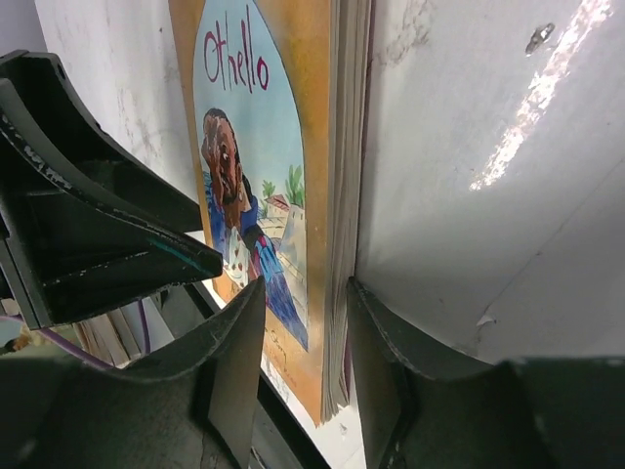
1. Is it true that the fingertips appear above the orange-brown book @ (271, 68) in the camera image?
no
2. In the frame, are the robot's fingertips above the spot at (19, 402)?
yes
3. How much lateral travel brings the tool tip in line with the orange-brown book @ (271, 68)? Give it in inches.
left 0.4
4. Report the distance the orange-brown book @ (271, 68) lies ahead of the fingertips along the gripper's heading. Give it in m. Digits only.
0.045
